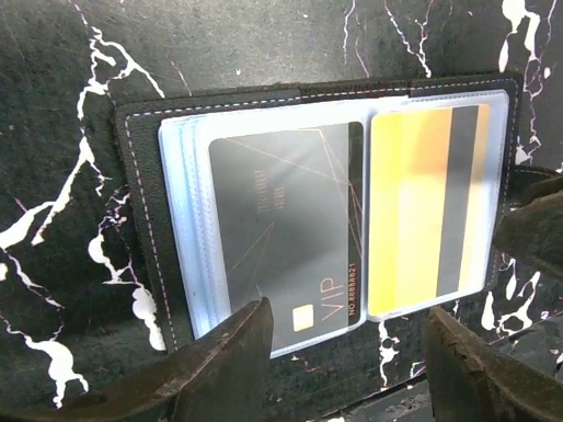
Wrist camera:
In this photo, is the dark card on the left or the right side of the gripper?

left

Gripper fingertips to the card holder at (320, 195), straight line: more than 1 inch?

yes

